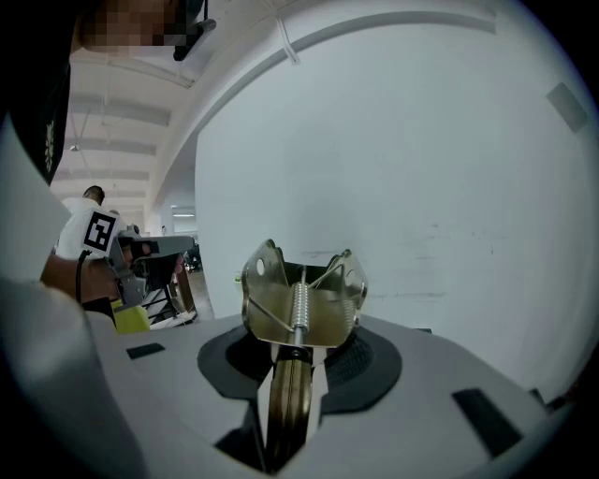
| camera depth of the point at column 289, row 227 | 0.53 m. |
| the point at column 224, row 239 ↔ the point at column 289, row 227 distance | 0.48 m. |
| viewer distance to the point at column 255, row 214 | 0.62 m. |
